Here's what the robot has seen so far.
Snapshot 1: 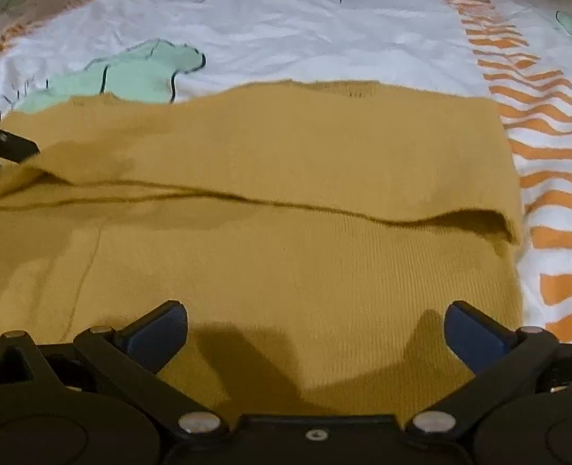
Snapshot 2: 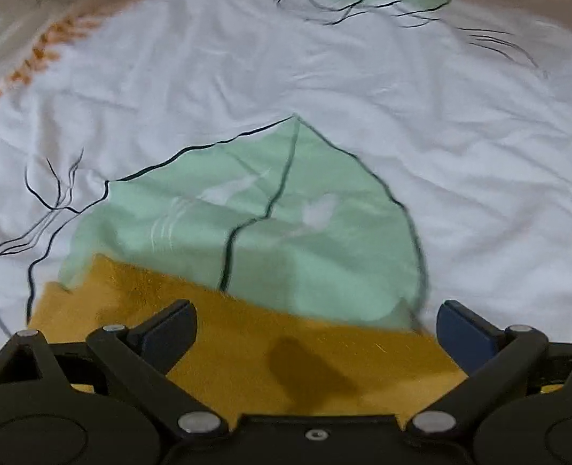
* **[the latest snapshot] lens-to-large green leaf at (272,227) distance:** 0.210 meters
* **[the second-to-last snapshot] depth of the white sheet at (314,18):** 0.431 meters
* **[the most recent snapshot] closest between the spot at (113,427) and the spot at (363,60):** the spot at (113,427)
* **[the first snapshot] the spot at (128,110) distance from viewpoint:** 0.289 meters
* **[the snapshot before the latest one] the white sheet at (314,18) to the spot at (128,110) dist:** 0.267 meters
